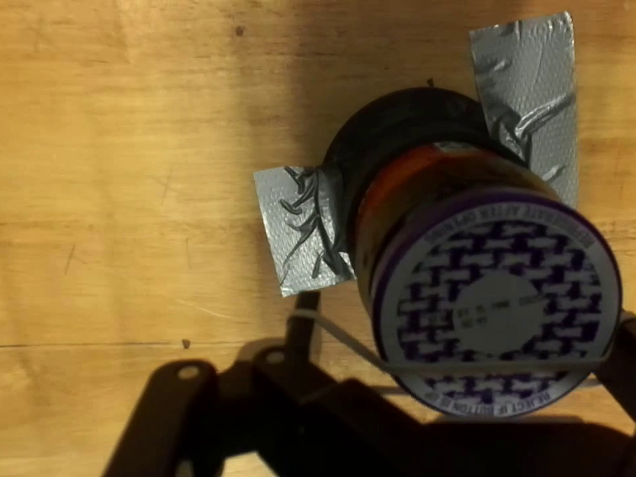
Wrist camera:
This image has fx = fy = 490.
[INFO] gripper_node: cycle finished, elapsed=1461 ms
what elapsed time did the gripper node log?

1461 ms

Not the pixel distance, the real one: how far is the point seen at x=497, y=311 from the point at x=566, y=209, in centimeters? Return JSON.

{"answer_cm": 3.1}

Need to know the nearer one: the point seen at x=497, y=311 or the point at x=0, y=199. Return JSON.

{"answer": "point seen at x=497, y=311"}

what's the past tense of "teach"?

It's "taught".

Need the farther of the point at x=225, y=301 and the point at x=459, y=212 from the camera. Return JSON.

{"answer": "point at x=225, y=301"}

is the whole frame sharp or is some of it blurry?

The dark gripper parts near the bottom are blurry, while the wood and tape are fairly clear.

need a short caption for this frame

A wrist camera's view of a lidded jar above a taped-down black base on wood.

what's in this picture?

A jar with a purple and white lid sits by a round black base taped to a wooden surface, with dark gripper parts at the bottom of the view.

